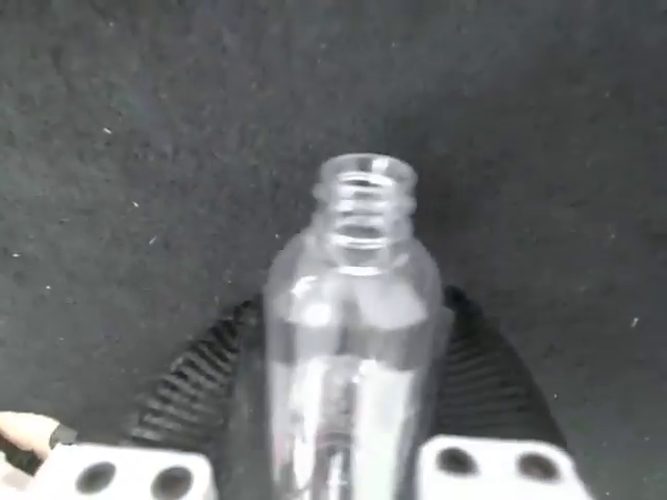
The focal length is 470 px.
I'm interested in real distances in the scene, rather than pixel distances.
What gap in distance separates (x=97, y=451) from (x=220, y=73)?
0.081 meters

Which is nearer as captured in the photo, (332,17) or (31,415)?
(332,17)

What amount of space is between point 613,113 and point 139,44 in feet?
0.346

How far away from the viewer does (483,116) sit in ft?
0.345

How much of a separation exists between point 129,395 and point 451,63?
0.543ft

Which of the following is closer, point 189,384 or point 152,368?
point 189,384

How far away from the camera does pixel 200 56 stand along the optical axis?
0.109 meters

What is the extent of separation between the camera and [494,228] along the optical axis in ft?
0.392

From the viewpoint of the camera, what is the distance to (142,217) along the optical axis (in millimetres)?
136

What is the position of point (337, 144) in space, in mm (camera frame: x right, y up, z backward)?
(2, 24, -114)

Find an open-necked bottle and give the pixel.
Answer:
(354, 261)

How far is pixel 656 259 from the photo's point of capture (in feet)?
0.382

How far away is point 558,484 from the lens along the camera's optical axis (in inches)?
2.85

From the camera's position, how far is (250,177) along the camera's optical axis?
4.86 inches

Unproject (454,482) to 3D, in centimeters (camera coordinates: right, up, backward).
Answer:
(1.9, -3.6, -7.3)

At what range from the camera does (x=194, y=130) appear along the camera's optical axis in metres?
0.119

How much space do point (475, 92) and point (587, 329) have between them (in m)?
0.075

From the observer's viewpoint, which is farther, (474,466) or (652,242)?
(652,242)
